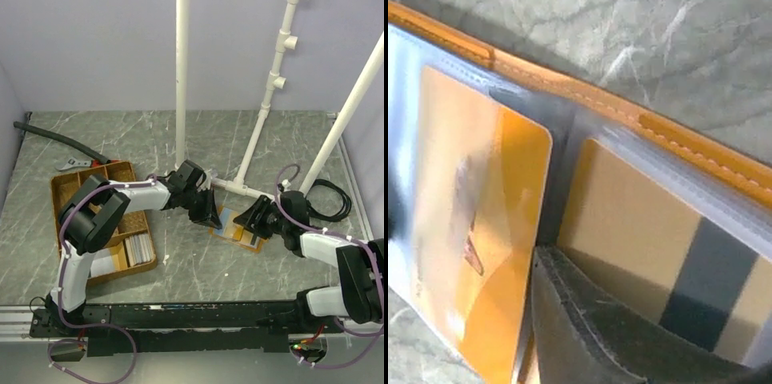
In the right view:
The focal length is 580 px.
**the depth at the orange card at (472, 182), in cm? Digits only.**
15.1

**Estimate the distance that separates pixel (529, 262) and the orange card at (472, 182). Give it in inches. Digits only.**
1.0

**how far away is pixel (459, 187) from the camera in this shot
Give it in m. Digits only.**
0.157

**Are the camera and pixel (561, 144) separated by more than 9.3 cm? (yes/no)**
Yes.

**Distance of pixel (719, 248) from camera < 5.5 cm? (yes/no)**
No.

